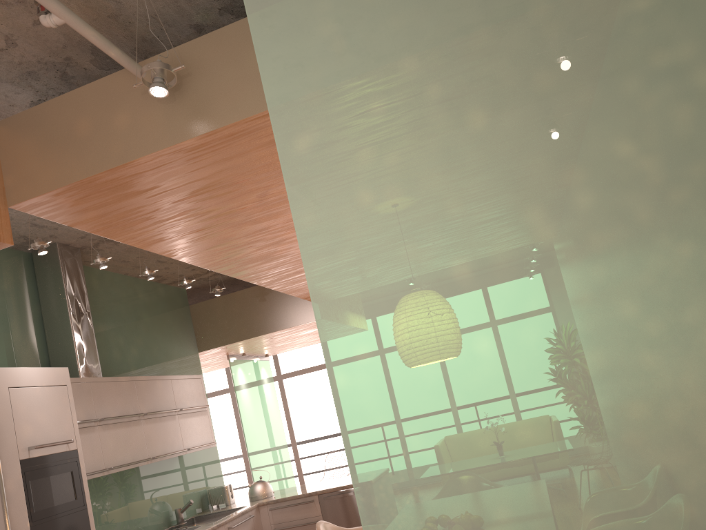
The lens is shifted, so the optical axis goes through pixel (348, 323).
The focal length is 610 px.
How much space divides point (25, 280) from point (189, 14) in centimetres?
304

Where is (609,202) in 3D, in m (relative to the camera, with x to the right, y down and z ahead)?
(0.43, -0.20, 1.00)

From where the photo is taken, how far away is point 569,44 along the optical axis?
104 cm

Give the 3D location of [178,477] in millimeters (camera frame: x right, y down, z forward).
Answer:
(-1703, 1534, 6104)

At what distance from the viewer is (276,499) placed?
19.6 ft

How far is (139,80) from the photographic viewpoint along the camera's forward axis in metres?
2.52

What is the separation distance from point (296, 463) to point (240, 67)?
9.64m

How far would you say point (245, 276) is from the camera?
481cm

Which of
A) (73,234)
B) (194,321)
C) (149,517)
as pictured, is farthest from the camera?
(194,321)

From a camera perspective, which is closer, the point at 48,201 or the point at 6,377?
the point at 48,201

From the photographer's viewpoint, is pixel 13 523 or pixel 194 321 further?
pixel 194 321

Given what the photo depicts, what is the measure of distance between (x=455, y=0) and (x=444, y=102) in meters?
0.19

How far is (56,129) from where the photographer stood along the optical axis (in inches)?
103

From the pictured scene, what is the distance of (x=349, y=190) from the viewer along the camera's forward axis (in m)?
1.13

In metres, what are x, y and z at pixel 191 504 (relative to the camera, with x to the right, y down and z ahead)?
(-1.50, 1.71, 5.78)

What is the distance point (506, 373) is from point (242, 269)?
12.3 ft

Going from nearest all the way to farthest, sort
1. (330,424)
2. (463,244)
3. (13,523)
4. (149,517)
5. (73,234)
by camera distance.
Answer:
(463,244), (13,523), (73,234), (149,517), (330,424)

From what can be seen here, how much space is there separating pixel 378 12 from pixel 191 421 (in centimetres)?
521

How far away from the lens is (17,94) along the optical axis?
2890mm

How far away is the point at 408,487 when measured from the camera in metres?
1.06

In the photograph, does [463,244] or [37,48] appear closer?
[463,244]

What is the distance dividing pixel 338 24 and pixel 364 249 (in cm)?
44

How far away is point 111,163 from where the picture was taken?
99.8 inches
